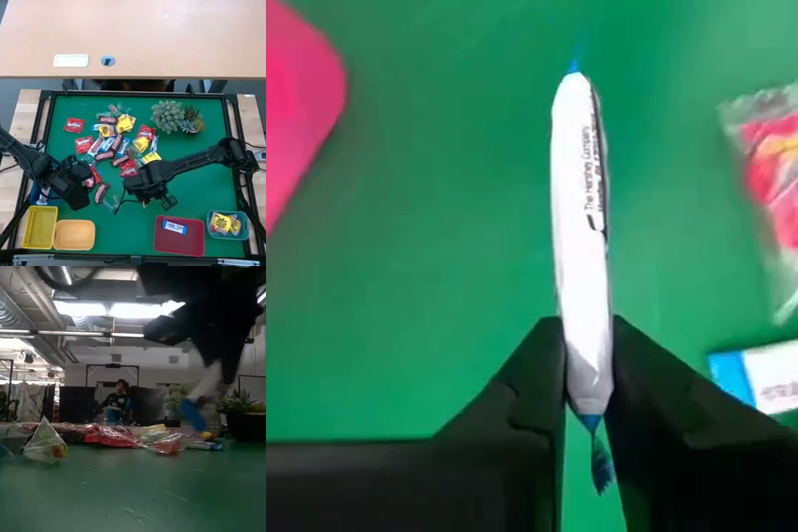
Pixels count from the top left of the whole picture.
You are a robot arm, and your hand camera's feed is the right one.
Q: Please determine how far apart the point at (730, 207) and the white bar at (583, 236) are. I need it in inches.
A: 3.9 inches
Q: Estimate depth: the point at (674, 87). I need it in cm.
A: 15.6 centimetres
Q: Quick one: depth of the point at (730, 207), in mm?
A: 169 millimetres
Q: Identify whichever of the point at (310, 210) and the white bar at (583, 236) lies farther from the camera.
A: The point at (310, 210)
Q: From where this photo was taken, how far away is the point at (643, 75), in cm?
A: 15.6 centimetres
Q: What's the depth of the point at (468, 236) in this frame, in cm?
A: 18.7 centimetres
